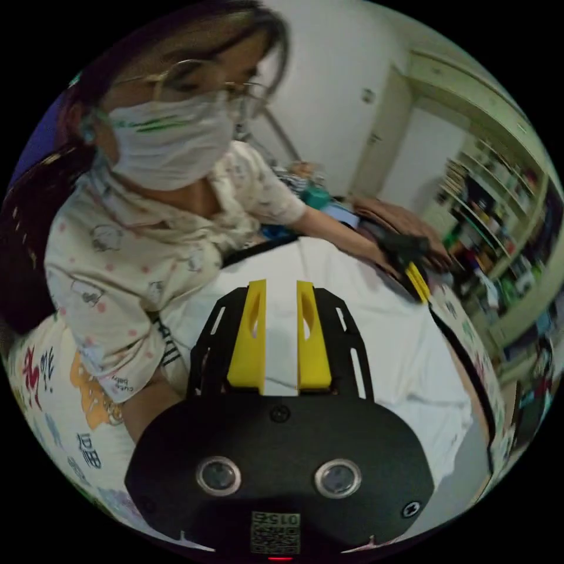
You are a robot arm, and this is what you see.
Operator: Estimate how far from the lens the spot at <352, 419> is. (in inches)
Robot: 1.6in, roughly.
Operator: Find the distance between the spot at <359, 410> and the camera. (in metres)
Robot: Its depth is about 0.044m.
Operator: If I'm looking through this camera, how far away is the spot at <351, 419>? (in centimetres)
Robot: 4.1cm or so.
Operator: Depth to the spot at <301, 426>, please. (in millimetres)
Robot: Around 41mm.
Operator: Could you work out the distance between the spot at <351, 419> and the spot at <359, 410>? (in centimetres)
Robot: About 0.4cm.
